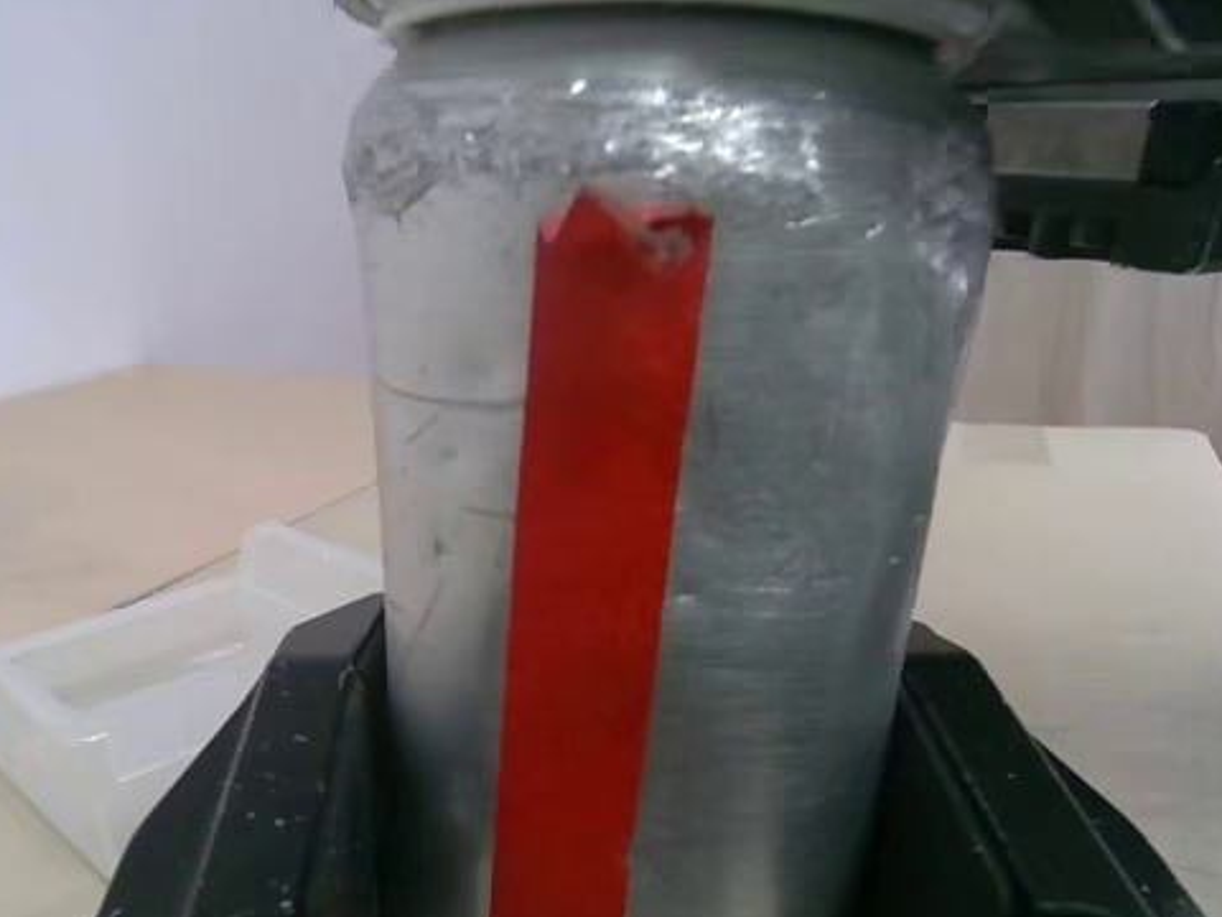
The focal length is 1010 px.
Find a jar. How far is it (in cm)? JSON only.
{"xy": [665, 597], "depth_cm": 6.0}
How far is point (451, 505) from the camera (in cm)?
6.5
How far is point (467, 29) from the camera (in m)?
0.061
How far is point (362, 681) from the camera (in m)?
0.077
